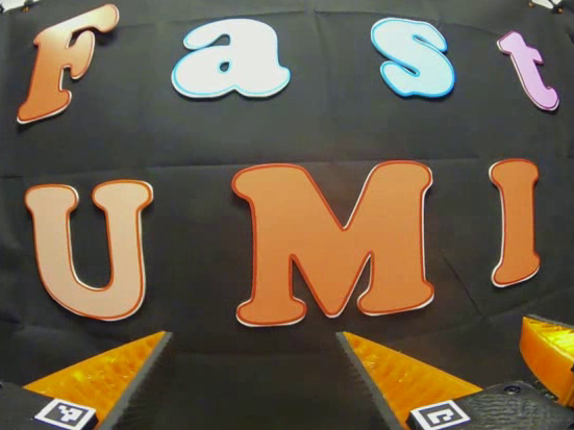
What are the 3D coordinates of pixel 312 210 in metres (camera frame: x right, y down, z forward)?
(0.044, -0.008, 0.588)

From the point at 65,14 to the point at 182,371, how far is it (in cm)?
103.7

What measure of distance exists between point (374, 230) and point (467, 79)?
1.537 feet

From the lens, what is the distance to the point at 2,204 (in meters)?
0.55

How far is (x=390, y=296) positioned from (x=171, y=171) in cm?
48.9

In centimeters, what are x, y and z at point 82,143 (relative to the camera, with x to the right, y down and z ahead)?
(-41.5, -15.9, 57.3)

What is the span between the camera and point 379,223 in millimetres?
597

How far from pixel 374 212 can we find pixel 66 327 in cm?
68.7

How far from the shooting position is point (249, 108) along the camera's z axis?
0.60 m

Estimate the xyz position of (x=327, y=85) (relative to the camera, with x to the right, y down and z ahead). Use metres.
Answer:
(0.085, -0.287, 0.612)

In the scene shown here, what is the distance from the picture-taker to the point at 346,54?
2.025 ft

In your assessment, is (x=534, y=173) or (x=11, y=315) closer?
(x=11, y=315)

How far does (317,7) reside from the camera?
627 mm

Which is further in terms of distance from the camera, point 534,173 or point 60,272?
point 534,173

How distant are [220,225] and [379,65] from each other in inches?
19.52

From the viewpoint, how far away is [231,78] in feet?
1.96

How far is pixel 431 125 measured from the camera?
626 millimetres

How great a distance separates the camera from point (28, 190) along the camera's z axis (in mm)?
560

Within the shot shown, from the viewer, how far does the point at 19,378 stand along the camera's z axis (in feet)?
1.70

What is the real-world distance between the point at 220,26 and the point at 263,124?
0.29m
